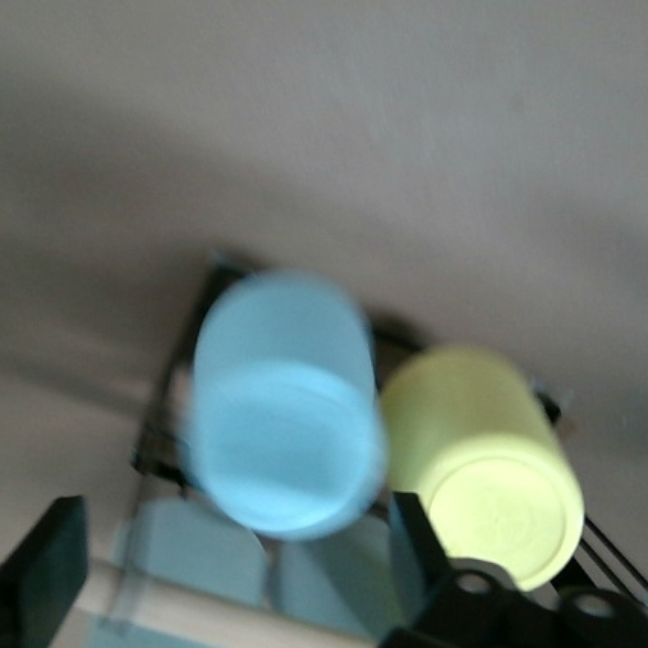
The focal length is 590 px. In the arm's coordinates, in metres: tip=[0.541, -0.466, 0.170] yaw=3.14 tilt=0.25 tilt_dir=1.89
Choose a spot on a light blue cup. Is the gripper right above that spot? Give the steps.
Light blue cup: pixel (283, 431)
Where the gripper would land: (239, 499)
Offset right in the picture ≈ 0.014 m
Offset up in the picture ≈ 0.017 m
Picture right, in the arm's axes = (cos(yaw), sin(yaw)) = (cos(3.14), sin(3.14)) = (-1.000, 0.002)
Picture up, in the arm's axes = (-sin(yaw), cos(yaw)) = (-0.002, -1.000)
Move = offset right × picture right + offset up × picture up = 0.014 × (-1.000, 0.002) + 0.017 × (-0.002, -1.000) = (-0.014, -0.017) m
Target = tip + move = (0.541, -0.466) + (-0.014, -0.017) = (0.527, -0.483) m
Length of the move = √((-0.014)² + (-0.017)²) = 0.022 m
Lined up (within 0.02 m)? 0.022 ≥ 0.02, so no
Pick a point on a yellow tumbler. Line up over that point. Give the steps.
Yellow tumbler: pixel (473, 443)
Where the gripper would land: (239, 499)
Offset right in the picture ≈ 0.083 m
Offset up in the picture ≈ -0.008 m, after correcting for the viewing angle (in raw pixels, the point is above the landing spot)
Picture right, in the arm's axes = (cos(yaw), sin(yaw)) = (cos(3.14), sin(3.14)) = (-1.000, 0.002)
Picture up, in the arm's axes = (-sin(yaw), cos(yaw)) = (-0.002, -1.000)
Move = offset right × picture right + offset up × picture up = 0.083 × (-1.000, 0.002) + (-0.008) × (-0.002, -1.000) = (-0.083, 0.008) m
Target = tip + move = (0.541, -0.466) + (-0.083, 0.008) = (0.458, -0.458) m
Length of the move = √((-0.083)² + 0.008²) = 0.083 m
Lined up already (within 0.02 m)? 0.083 ≥ 0.02, so no
